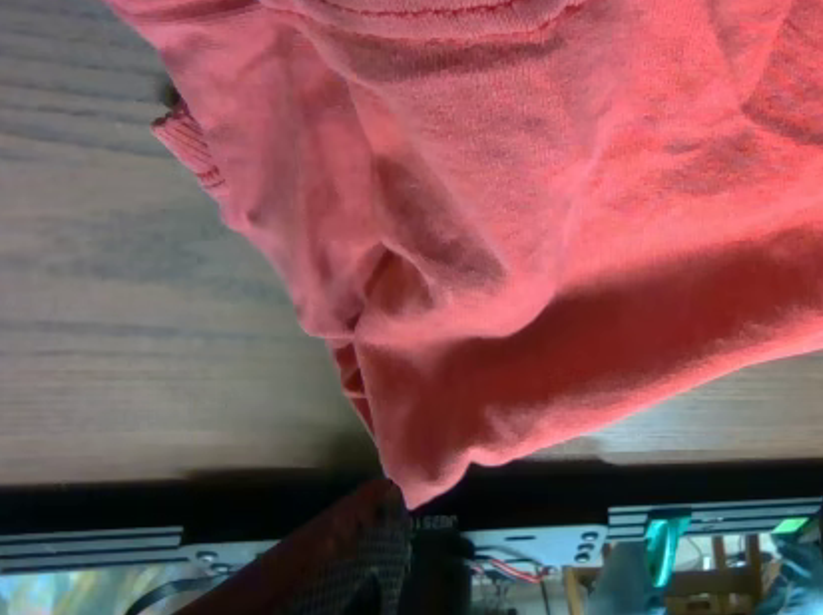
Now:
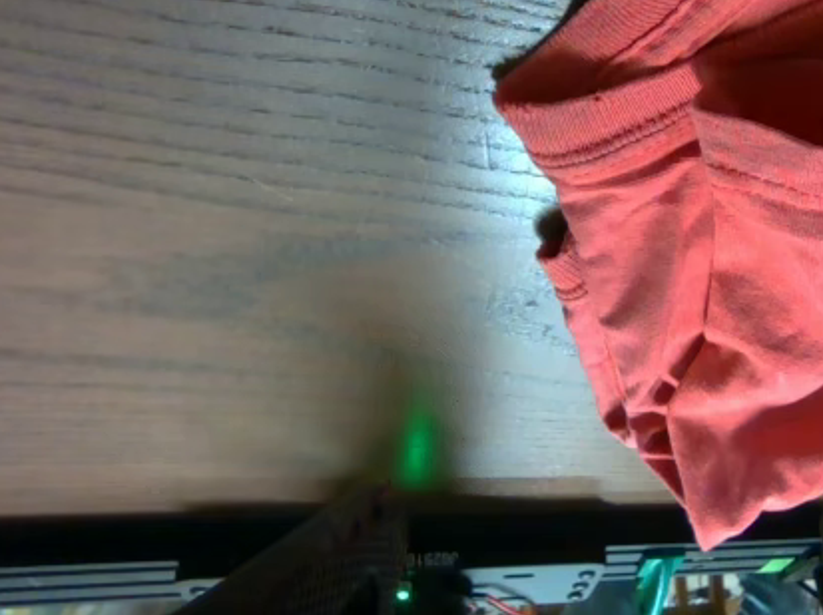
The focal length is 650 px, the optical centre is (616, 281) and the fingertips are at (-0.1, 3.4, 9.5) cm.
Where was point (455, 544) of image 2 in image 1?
[454, 508]
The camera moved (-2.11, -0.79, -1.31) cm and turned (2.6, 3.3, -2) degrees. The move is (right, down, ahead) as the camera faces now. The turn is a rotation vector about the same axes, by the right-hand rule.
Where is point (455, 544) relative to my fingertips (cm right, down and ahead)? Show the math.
Same point in image 1: (454, 508)
Lens distortion: small
With the camera's turn undone = (454, 508) rotated by (-2.6, -3.3, 2) degrees = (402, 539)
Disparity in x = 402 − 455 = -53 px
Pixels from centre = 402 − 616 = -214 px
Depth = (focal length × move right − pixels from centre × move ahead) / disparity = (650 × (-2.11) − (-214) × (-1.31)) / (-53) = (-1371.5 − 280.34) / (-53) = -1651.84 / (-53) = 31.2 cm
Right of the camera ≈ -7.8 cm
Down from the camera ≈ 12.7 cm
Offset = (right, down, depth) − fingertips = (-7.8, 12.7, 31.2) − (-0.1, 3.4, 9.5) = (-7.7, 9.3, 21.7) cm
Is that point where the fingertips would close? no
